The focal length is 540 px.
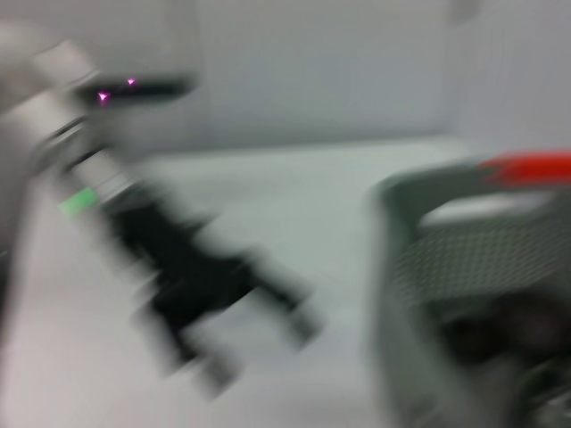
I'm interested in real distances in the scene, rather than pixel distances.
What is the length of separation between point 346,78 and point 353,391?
0.44 meters

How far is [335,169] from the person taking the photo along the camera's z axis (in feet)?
2.50

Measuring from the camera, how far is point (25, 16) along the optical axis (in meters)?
0.63

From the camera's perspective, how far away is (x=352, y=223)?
0.67 meters

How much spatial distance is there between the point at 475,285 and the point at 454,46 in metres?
0.32

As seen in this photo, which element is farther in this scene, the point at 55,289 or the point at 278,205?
the point at 278,205

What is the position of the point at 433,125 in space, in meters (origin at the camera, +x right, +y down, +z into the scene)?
(0.213, -0.138, 0.816)

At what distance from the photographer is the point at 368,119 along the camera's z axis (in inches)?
31.63

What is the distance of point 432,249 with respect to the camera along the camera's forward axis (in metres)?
0.49

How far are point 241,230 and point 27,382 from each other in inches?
10.82

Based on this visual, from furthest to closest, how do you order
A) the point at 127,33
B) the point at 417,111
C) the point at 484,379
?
the point at 417,111 > the point at 127,33 > the point at 484,379

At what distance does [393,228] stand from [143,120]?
43.7cm

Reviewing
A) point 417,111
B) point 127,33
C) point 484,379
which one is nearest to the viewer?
point 484,379

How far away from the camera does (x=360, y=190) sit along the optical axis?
0.73 m

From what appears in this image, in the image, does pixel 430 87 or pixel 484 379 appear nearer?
pixel 484 379

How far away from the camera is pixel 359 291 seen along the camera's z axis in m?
0.58

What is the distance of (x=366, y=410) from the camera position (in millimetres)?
475

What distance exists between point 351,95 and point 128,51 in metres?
0.30

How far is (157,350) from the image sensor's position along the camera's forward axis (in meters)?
0.52

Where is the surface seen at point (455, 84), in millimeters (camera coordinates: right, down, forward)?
(218, -177, 723)

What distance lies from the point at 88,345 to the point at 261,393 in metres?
0.17

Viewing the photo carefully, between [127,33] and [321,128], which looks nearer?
[127,33]

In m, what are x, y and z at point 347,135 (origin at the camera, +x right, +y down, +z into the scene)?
(0.085, -0.124, 0.818)
